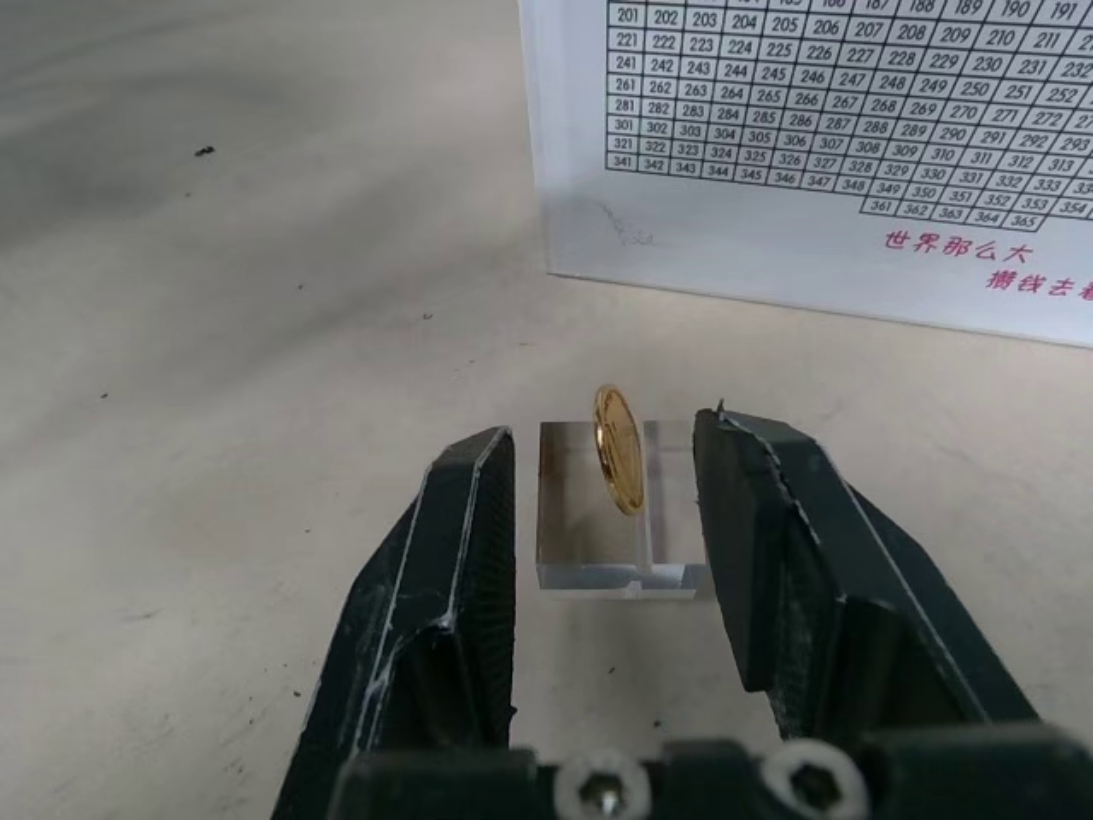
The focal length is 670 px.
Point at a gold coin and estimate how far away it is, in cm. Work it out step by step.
Pixel: (617, 427)
Edges: (610, 384), (627, 515)
Apparent span = sqrt((627 - 610)**2 + (515 - 384)**2) = 132 px
Real span ~ 2.3 cm
Depth = focal length * real span / apparent span = 670 * 2.3 / 132 = 11.7 cm
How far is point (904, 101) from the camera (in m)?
0.12
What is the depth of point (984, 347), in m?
0.15
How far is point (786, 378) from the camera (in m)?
0.15
